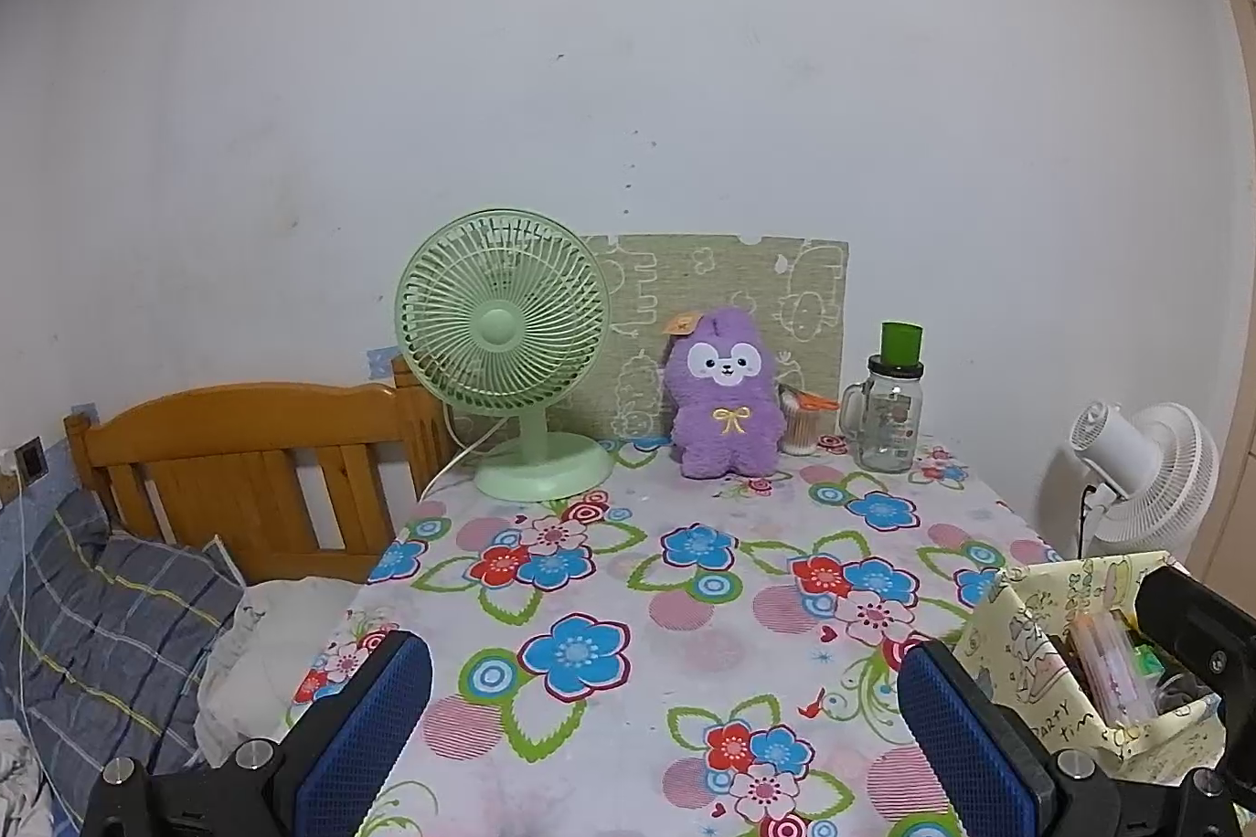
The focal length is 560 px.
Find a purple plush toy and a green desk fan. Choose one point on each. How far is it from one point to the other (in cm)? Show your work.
Purple plush toy: pixel (718, 370), depth ≈ 66.8 cm
Green desk fan: pixel (500, 300), depth ≈ 49.1 cm
Difference across the image ≈ 22.2 cm
Depth difference = 66.8 − 49.1 = 17.7 cm
Total distance = √(difference across the image² + depth difference²) = √(22.2² + 17.7²) = 28.4 cm
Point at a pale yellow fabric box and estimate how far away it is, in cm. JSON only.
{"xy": [1008, 651], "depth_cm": 28.2}
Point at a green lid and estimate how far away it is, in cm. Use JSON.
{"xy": [901, 337], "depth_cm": 61.9}
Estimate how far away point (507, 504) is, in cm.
62.3
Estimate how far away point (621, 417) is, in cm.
78.9
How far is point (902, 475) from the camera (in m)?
0.671
